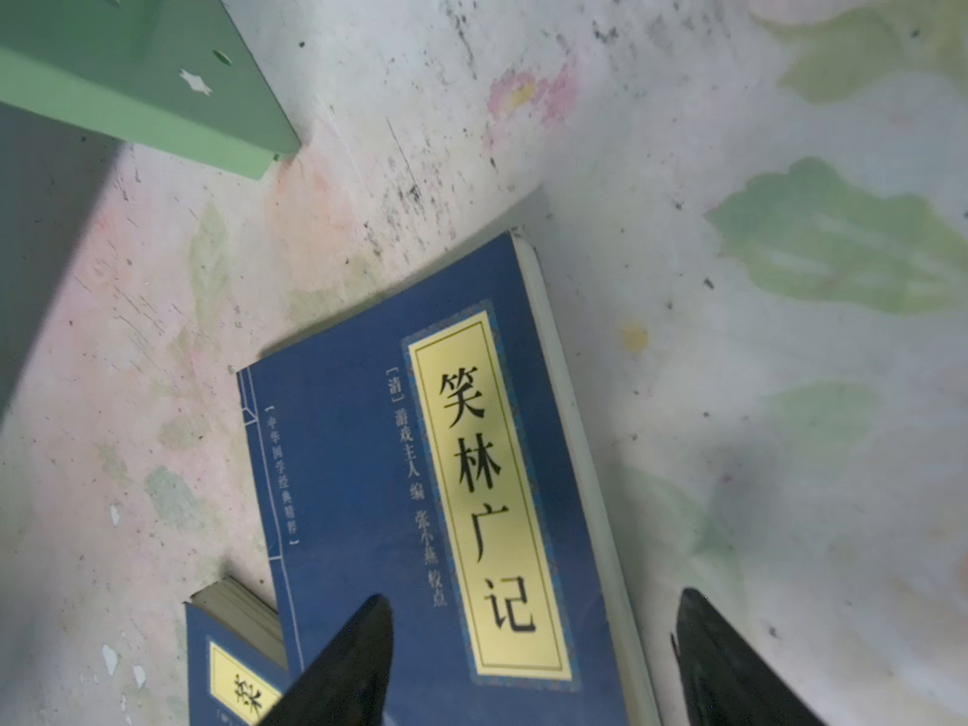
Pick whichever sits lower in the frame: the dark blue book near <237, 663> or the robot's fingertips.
In the frame, the dark blue book near <237, 663> appears lower than the robot's fingertips.
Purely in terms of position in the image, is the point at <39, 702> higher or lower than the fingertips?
In the image, the point at <39, 702> appears lower than the fingertips.
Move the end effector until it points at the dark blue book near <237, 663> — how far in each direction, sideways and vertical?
Shift it 12.0 centimeters to the left and 8.9 centimeters down.
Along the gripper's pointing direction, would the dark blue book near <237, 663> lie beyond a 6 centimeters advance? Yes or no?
no
